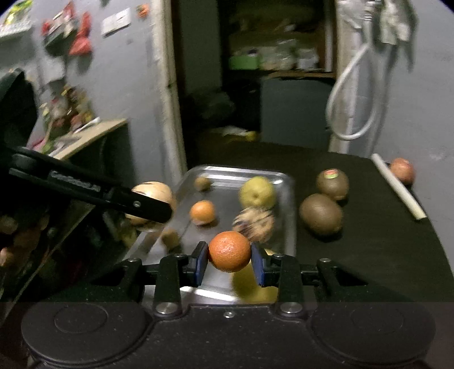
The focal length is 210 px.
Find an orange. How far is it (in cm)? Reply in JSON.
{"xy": [230, 250], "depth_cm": 14.0}
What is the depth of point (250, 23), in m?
1.497
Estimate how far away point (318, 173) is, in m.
0.432
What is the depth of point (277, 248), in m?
0.277
